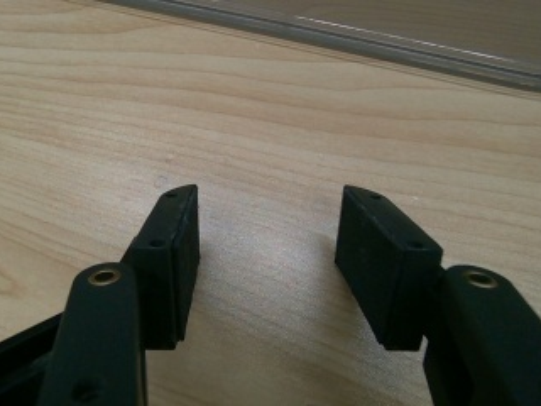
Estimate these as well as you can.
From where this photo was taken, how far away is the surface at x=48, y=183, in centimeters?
12.1 cm from the camera.
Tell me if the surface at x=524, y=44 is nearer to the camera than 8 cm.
No.
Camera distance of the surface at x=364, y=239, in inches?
About 3.4 in.
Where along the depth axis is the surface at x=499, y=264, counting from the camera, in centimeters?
It's about 12.3 cm away.
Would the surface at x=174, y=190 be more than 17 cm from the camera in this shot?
No.
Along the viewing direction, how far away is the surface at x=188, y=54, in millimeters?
It's roughly 157 mm from the lens.
